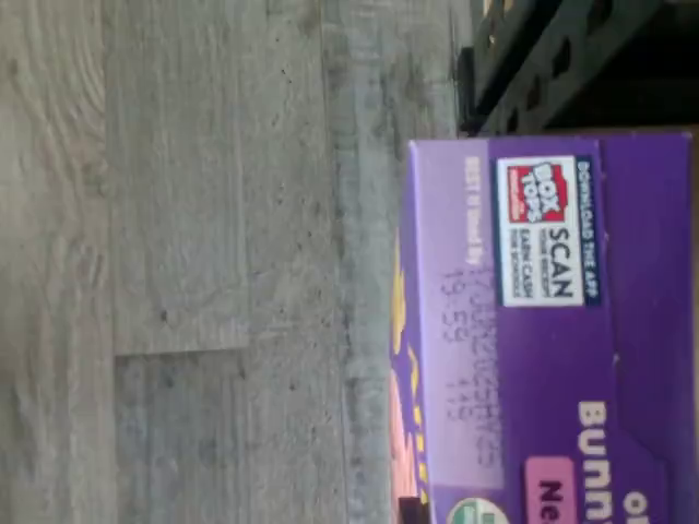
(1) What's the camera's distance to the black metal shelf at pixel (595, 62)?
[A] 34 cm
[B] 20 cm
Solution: [B] 20 cm
